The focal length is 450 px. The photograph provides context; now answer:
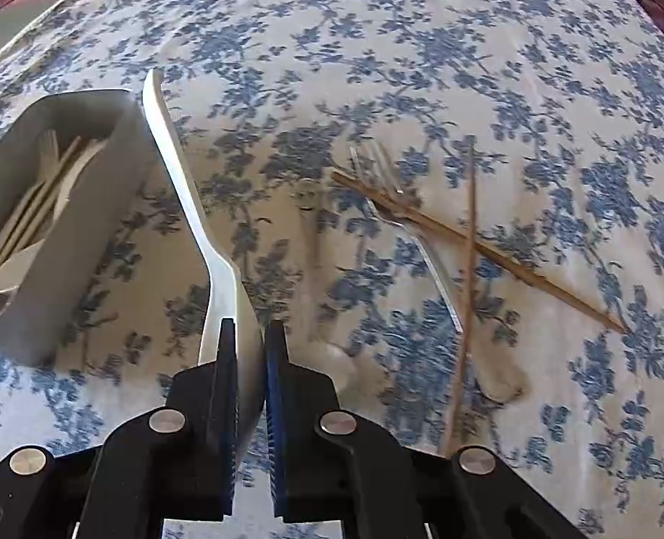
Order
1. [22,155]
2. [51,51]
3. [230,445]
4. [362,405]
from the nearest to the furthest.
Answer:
[230,445] → [362,405] → [22,155] → [51,51]

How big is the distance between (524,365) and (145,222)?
0.25 meters

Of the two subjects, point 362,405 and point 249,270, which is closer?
point 362,405

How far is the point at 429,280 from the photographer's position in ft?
0.82

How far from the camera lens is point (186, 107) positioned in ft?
1.16

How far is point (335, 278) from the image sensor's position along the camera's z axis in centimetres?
25.3

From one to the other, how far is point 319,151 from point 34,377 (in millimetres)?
245

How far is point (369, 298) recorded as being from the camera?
245 millimetres

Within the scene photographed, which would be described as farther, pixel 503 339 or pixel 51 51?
pixel 51 51

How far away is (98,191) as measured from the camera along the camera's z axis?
0.829 feet

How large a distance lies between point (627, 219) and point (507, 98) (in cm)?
14.2

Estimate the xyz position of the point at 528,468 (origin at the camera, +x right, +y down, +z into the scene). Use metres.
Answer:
(0.099, 0.097, 0.188)

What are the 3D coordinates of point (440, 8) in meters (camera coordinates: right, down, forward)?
(0.134, -0.285, 0.431)

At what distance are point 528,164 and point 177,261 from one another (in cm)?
24.9

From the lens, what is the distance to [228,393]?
87 mm

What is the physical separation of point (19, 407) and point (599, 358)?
33.4cm

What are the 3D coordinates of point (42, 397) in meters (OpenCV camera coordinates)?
(-0.166, 0.081, 0.216)

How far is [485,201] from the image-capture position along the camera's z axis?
277 mm

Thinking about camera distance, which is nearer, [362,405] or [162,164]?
[362,405]

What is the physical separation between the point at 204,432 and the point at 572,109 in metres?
0.38

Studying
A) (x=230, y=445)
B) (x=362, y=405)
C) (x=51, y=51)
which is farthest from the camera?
(x=51, y=51)

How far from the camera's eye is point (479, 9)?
427mm

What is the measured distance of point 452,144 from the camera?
0.31 meters
